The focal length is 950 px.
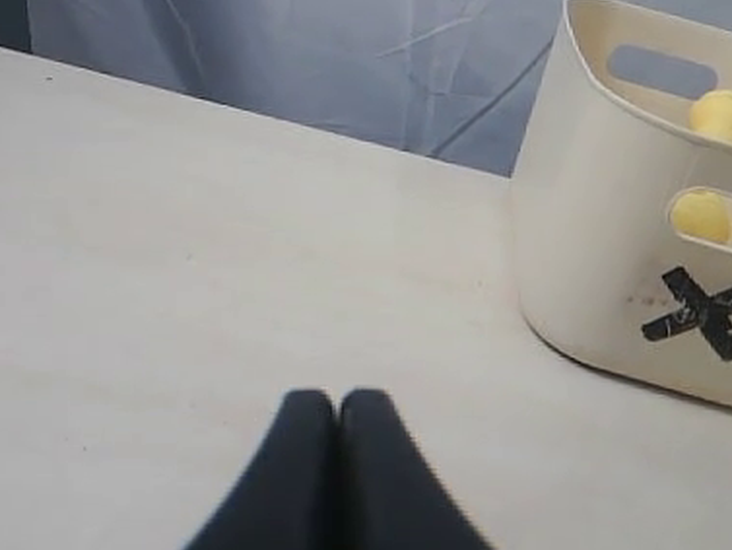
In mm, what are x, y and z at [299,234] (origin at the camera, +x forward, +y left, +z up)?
(567, 39, 24)

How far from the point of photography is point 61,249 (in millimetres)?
490

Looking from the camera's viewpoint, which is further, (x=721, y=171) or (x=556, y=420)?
(x=556, y=420)

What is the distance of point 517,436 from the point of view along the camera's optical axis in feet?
1.522

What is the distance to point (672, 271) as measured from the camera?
0.480 metres

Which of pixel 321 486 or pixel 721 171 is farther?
pixel 721 171

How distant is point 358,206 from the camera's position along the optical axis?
615 mm

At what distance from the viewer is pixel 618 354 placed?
0.514m

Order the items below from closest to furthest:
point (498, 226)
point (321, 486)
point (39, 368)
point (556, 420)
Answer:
point (321, 486) < point (39, 368) < point (556, 420) < point (498, 226)

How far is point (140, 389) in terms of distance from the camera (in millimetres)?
420

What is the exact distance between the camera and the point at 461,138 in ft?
2.878

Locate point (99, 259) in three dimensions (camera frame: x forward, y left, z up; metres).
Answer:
(0.491, 0.137, 0.008)

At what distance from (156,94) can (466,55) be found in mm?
289

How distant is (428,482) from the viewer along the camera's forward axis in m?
0.096

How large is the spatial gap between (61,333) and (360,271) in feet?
0.588

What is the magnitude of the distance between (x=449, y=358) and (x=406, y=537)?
419 millimetres

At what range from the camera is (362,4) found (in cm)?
82.0

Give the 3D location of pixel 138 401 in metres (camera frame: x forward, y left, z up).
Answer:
(0.414, 0.098, -0.054)

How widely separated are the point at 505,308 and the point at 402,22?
35.8 centimetres

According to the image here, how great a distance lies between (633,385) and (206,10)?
1.800 feet

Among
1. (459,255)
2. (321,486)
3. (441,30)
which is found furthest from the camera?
(441,30)

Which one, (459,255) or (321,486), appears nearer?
(321,486)

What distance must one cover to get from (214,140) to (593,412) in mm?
305
